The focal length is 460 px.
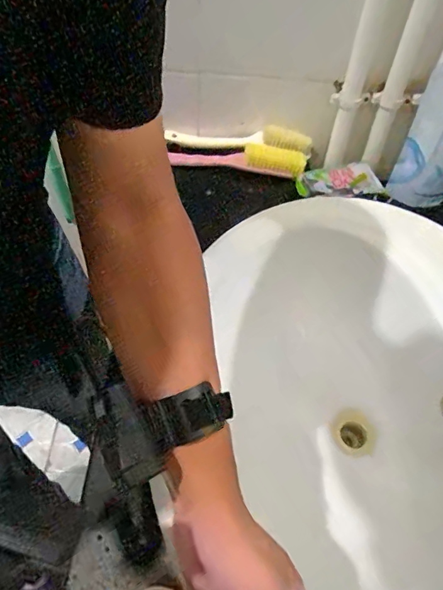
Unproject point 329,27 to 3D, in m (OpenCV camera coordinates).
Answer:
(0.133, -0.329, 0.565)

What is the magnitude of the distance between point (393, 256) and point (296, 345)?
172 millimetres

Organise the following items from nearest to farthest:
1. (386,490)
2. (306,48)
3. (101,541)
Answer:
(101,541) → (386,490) → (306,48)

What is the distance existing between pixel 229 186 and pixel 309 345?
0.254 m

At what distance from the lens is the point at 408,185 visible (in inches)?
24.82

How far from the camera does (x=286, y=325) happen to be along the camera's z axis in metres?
0.637

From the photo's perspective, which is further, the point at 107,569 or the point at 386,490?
the point at 386,490

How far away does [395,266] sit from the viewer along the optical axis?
577 millimetres

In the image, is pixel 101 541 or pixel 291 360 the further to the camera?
pixel 291 360

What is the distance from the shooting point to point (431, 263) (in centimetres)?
56.8

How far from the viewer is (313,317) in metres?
0.629

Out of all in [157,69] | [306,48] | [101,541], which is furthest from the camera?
[306,48]

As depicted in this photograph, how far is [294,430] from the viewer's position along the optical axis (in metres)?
0.589

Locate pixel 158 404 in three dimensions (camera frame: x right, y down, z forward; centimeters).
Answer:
(-4.6, 8.0, 33.7)

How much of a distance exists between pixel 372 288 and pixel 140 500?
38.3 cm

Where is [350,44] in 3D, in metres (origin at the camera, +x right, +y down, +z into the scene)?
(0.163, -0.314, 0.576)

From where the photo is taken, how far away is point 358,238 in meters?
0.609

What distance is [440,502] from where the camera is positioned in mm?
473

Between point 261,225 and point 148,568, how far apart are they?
0.443 meters

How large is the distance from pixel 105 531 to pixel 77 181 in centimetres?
29.3

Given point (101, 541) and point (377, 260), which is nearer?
point (101, 541)

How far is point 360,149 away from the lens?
67.9 centimetres

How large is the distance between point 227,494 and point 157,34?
314 mm
